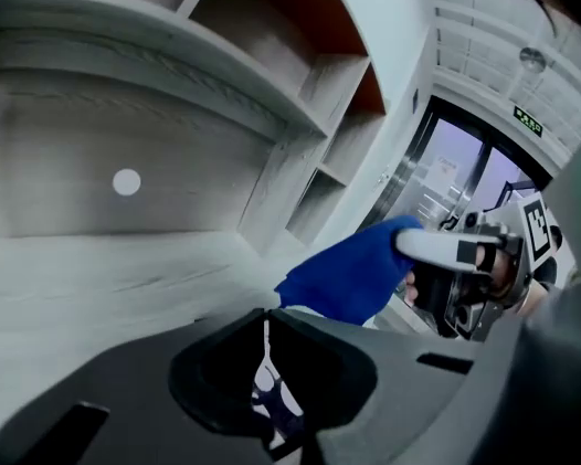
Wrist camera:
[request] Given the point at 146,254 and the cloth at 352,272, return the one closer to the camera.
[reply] the cloth at 352,272
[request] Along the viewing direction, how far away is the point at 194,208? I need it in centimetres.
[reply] 34.2 centimetres
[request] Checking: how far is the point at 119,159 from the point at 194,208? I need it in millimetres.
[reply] 187 millimetres
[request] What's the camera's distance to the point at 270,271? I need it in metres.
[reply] 0.404 metres
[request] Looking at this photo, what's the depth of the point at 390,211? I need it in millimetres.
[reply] 1972 millimetres
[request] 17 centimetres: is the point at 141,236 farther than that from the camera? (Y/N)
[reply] Y
